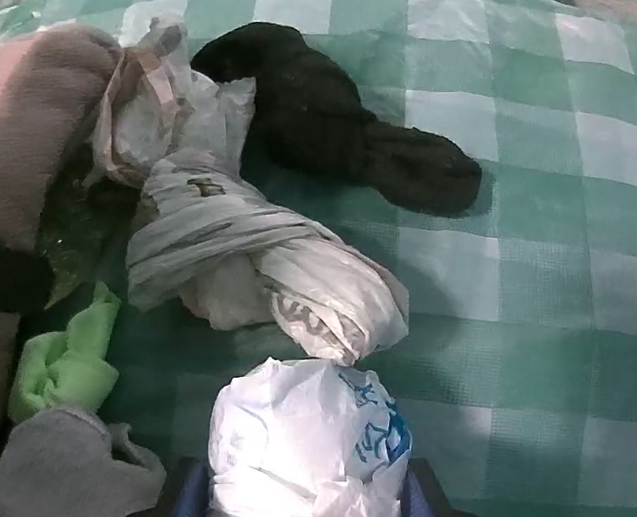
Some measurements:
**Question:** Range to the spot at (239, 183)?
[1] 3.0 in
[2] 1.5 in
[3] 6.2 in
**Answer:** [3] 6.2 in

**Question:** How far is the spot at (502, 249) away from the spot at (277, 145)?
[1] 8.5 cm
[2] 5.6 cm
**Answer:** [1] 8.5 cm

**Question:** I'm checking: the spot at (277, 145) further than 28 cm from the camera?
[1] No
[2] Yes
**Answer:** [1] No

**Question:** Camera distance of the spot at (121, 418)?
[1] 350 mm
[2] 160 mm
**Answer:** [2] 160 mm

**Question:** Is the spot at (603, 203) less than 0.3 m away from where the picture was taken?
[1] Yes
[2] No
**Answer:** [1] Yes

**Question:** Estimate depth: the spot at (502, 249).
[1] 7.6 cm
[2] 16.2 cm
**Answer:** [2] 16.2 cm

